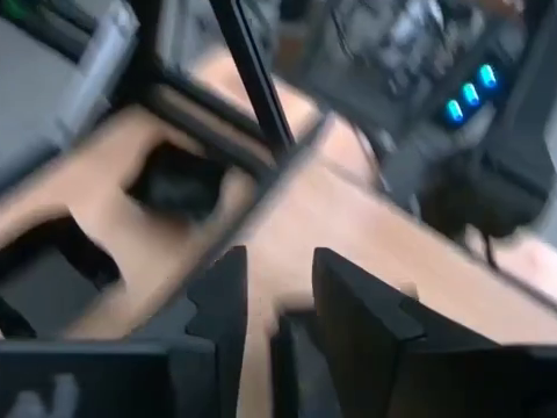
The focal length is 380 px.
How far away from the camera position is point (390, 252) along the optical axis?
228 millimetres

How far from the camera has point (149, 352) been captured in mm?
35

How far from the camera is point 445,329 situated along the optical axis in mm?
67

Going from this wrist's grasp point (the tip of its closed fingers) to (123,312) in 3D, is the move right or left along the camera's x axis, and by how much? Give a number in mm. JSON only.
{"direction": "left", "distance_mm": 121}

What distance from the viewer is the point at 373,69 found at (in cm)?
212.9

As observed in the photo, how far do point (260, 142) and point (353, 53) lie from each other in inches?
77.08

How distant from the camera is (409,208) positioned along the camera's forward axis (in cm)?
39.4

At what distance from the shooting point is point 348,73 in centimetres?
202.8

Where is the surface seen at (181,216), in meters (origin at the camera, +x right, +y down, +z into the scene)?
(-0.091, 0.007, 0.349)

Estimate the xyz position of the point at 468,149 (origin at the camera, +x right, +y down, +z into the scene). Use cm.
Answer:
(15.6, -4.9, 32.9)

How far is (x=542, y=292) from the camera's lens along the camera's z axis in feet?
1.58

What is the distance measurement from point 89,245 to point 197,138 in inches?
6.79

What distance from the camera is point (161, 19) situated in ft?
1.16

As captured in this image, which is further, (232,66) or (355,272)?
(232,66)

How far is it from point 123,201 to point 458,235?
12.24 inches

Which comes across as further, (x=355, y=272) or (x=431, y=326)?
(x=355, y=272)

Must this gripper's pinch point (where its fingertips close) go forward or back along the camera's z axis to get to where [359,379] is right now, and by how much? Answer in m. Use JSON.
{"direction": "back", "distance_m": 0.032}

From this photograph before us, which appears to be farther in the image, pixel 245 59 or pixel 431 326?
pixel 245 59

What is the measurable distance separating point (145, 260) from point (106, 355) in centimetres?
30.2

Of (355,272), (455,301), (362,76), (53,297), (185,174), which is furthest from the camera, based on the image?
(362,76)

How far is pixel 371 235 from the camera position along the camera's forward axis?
230mm

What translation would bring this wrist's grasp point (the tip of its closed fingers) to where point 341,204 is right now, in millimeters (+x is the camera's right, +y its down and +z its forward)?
(38, -20, 124)

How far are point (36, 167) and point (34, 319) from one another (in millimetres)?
145

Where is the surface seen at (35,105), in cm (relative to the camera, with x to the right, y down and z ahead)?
(-76.6, -32.8, 111.8)

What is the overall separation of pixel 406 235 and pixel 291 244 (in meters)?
0.08

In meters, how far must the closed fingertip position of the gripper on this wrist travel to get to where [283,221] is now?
0.10

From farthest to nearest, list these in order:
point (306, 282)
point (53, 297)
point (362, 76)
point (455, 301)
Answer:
point (362, 76) → point (53, 297) → point (455, 301) → point (306, 282)
